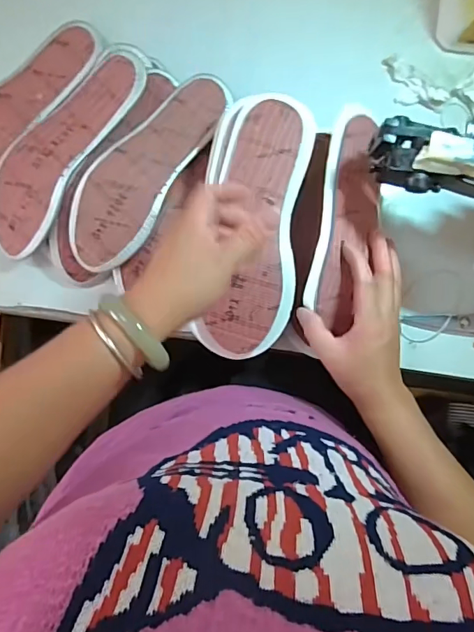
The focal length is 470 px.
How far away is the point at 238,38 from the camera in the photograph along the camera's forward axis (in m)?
0.563

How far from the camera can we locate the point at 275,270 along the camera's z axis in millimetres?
446

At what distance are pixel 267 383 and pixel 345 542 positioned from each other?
1.086 feet

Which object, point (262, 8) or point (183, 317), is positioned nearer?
point (183, 317)

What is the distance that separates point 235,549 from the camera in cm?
19.7

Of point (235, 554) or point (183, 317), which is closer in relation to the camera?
point (235, 554)

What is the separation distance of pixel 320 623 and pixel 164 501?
0.081 m

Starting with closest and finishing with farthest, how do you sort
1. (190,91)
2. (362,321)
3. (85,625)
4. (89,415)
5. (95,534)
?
(85,625) → (95,534) → (89,415) → (362,321) → (190,91)

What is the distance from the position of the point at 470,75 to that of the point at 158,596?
0.588m

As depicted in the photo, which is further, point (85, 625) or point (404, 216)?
point (404, 216)

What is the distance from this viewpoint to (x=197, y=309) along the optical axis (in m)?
0.351

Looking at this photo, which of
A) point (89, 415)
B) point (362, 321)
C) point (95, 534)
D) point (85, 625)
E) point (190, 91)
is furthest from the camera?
point (190, 91)

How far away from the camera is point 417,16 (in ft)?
1.779

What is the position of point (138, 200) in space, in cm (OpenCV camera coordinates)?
(-10.2, -12.1, 50.1)

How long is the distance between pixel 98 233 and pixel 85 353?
0.212 metres

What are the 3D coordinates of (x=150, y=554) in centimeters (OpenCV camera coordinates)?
(-3.3, 9.2, 18.0)

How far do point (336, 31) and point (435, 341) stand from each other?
38.5 centimetres

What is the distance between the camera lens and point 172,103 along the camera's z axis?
1.697 feet

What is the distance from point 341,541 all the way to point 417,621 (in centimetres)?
4.6

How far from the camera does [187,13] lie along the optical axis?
1.837 ft

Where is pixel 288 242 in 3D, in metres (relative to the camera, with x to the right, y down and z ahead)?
(0.051, -0.071, 0.450)

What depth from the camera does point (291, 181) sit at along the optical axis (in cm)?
46.2

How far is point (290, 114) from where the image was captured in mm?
462
